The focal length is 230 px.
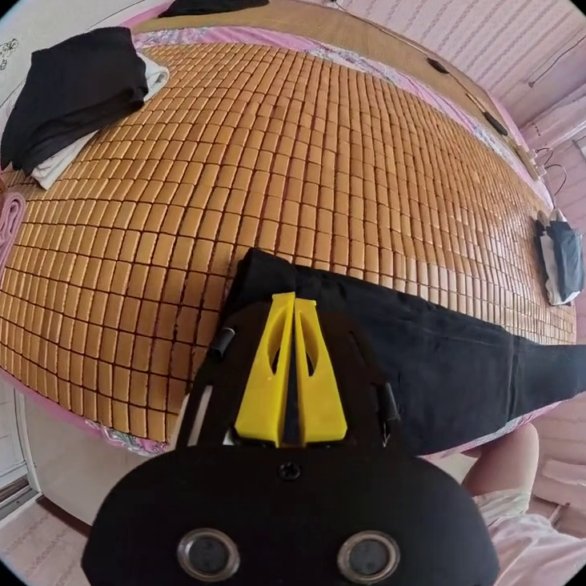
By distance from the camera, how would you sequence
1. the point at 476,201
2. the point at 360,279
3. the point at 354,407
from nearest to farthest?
the point at 354,407
the point at 360,279
the point at 476,201

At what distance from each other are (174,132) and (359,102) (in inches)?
15.42

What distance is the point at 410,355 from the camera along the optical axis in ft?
0.938

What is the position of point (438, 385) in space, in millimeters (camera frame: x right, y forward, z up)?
(224, 287, -142)

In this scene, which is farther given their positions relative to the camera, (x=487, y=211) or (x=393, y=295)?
(x=487, y=211)

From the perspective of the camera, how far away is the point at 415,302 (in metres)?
0.300

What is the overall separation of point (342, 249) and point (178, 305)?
0.213 meters

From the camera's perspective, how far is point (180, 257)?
24.2 centimetres

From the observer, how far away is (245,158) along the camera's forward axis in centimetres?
28.7

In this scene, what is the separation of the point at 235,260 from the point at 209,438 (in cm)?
21.7

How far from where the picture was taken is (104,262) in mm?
221

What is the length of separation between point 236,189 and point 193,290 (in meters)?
0.144

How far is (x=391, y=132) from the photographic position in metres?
0.377

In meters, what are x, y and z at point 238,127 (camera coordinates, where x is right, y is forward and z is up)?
(-0.087, 0.296, 0.262)

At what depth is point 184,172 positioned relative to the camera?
0.878 ft

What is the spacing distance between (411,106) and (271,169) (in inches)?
19.28

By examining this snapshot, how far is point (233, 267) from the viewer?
0.252 metres

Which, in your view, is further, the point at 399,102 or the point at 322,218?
the point at 399,102

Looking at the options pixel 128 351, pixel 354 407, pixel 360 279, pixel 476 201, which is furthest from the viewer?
pixel 476 201

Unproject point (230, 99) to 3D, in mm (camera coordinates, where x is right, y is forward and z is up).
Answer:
(-114, 306, 344)

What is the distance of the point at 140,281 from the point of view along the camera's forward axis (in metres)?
0.228

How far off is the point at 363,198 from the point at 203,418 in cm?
34.6

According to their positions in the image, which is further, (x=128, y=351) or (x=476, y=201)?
(x=476, y=201)
